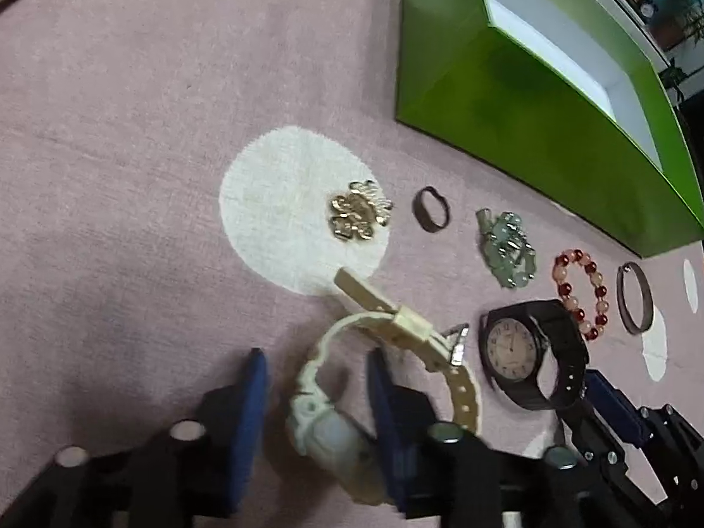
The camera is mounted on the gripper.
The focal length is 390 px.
Prompt: Which is narrower when measured in real life, the black watch or the gold brooch?
Response: The gold brooch

Prompt: With respect to the picture, does the gold brooch head down or up to reach the black watch?
Response: Down

Prompt: I need the black watch at the gold brooch. Do I move it left or right in the picture?
Response: Left

Prompt: Tell me which way the pink cloth at (49, 145) should move sideways to be centred in the frame.
Response: Right

Prompt: Relative to the photo, should the black watch be pushed down or up so it arrives at the pink cloth at (49, 145)?
Response: Up

